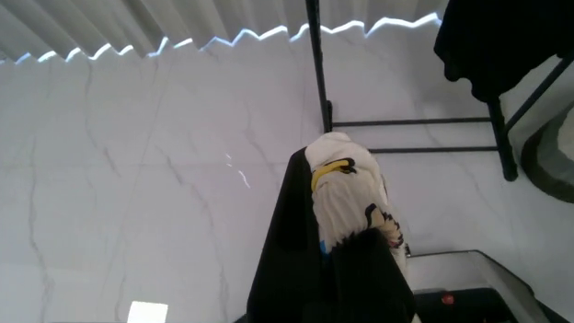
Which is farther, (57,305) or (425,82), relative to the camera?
(425,82)

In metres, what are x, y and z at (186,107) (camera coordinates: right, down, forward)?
(-0.521, -0.279, 1.535)

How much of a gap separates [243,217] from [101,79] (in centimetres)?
122.0

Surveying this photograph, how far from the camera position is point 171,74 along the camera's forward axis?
5.400ft

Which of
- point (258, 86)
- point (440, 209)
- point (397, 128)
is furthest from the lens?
point (258, 86)

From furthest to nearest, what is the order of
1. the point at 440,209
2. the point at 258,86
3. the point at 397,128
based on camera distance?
the point at 258,86, the point at 397,128, the point at 440,209

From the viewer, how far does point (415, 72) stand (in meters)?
1.438

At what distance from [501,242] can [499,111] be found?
1.800 feet

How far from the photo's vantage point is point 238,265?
1.159 metres

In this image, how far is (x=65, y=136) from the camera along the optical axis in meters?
1.564

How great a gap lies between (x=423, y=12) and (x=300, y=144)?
956 millimetres

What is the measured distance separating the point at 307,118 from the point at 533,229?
97.5 cm

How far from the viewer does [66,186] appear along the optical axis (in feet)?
4.692

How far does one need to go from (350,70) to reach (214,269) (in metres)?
1.111

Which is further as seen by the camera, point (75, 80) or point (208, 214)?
point (75, 80)

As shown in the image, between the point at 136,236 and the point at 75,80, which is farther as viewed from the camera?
the point at 75,80

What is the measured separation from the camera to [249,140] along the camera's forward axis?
140.5 centimetres

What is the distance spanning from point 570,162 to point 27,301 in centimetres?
198.6

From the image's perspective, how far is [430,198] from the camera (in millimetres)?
1177

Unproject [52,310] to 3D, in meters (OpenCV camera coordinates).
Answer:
(-0.925, 0.589, 1.158)

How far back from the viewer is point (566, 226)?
1.058 meters

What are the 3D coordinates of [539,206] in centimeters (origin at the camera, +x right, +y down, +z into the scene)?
(93.3, 16.7, 109.7)

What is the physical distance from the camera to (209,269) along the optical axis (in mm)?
1166
